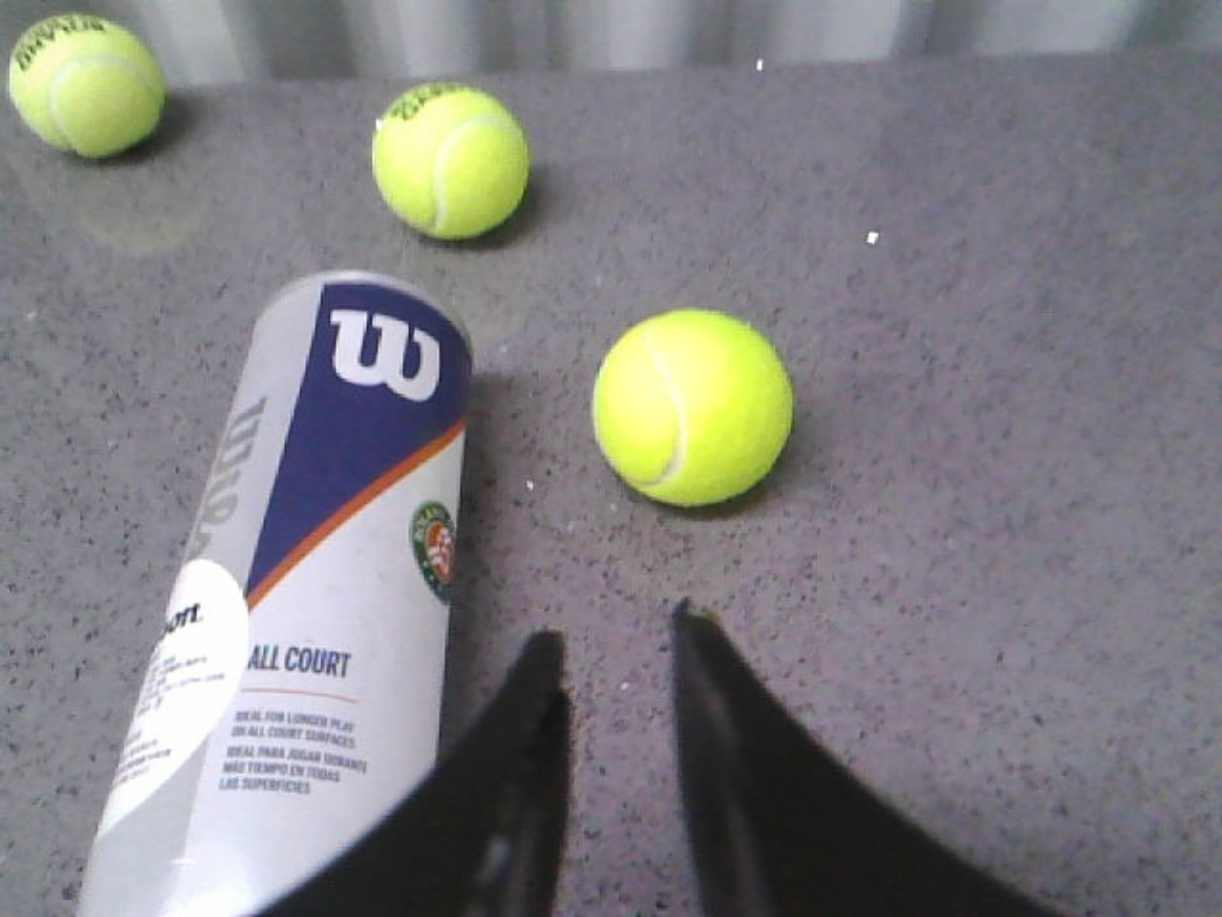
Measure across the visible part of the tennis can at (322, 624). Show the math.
True size: about 6.8 cm
Opposite edges: (176, 579), (444, 662)
Size in the image = sqrt((444 - 176)^2 + (662 - 579)^2) = 281 px
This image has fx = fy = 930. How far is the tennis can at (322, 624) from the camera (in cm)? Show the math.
Depth = focal length * true size / size in the image = 930 * 6.8 / 281 = 22.5 cm
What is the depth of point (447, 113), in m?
0.373
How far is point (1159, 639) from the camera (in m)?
0.283
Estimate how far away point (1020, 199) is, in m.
0.425
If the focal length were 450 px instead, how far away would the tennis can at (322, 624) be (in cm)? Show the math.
Depth = focal length * true size / size in the image = 450 * 6.8 / 281 = 10.9 cm
